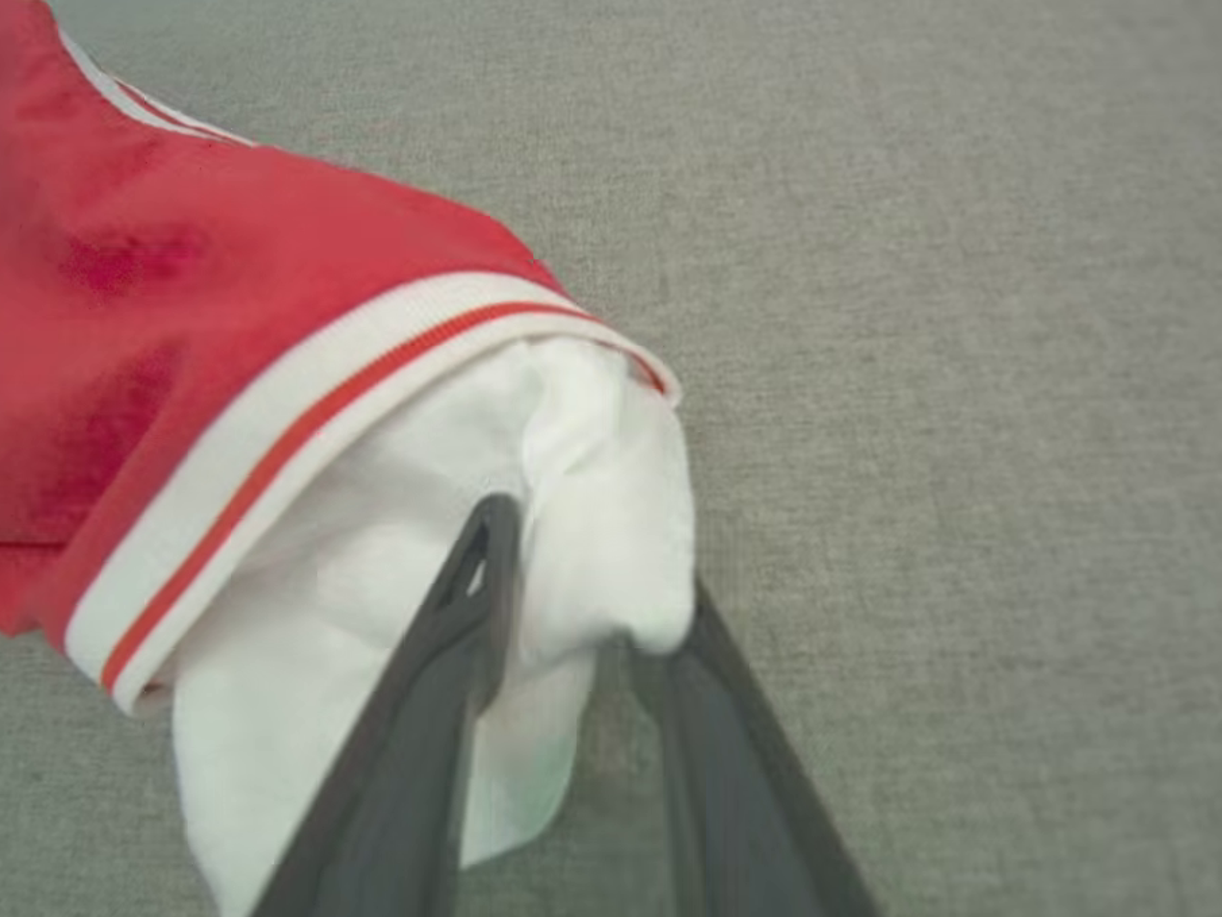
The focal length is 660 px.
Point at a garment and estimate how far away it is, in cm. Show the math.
Position in the image: (81, 312)
Edges: (4, 628), (239, 137)
Span in the image = √((239 − 4)² + (628 − 137)²) = 544 px
Physical span ≈ 10.9 cm
Distance = focal length × physical span ÷ span in the image = 660 × 10.9 ÷ 544 = 13.2 cm
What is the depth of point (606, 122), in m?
0.189
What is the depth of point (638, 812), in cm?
11.6
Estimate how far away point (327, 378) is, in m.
0.099
